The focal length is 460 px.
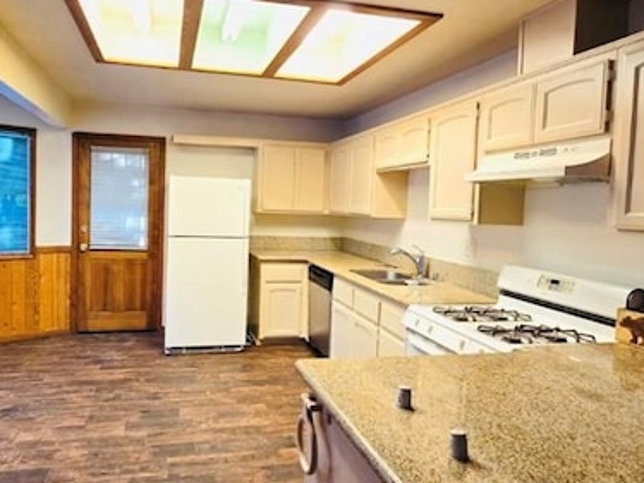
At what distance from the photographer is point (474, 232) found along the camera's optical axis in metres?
3.24

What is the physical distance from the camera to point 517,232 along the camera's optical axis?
2.85m

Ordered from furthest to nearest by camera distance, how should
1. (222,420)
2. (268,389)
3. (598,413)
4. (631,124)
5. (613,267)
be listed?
(268,389) > (222,420) > (613,267) > (631,124) > (598,413)

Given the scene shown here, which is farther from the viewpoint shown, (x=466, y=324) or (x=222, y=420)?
(x=222, y=420)

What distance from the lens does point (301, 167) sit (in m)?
4.85

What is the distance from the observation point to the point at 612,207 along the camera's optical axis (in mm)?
1921

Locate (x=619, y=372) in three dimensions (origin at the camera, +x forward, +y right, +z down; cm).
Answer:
(167, 97, 43)

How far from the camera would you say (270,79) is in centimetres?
348

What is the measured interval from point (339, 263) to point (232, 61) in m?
2.05

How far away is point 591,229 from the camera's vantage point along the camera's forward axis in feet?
7.78

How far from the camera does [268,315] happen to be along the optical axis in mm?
4526

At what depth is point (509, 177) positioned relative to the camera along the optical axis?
7.27 feet

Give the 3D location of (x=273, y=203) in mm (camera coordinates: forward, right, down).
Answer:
(4808, -539, -408)

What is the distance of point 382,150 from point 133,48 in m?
2.06

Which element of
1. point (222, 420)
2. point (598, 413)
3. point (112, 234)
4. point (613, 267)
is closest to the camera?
point (598, 413)

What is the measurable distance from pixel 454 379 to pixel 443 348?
0.88 metres

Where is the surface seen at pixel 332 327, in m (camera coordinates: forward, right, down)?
(3.92, 0.06, 0.72)

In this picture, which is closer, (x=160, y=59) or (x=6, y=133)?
(x=160, y=59)

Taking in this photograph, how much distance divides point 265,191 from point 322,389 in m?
3.60

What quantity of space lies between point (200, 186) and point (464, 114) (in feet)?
7.82

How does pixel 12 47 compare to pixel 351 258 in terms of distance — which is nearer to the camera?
pixel 12 47

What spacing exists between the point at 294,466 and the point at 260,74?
2622 millimetres

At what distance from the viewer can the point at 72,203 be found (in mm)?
4407
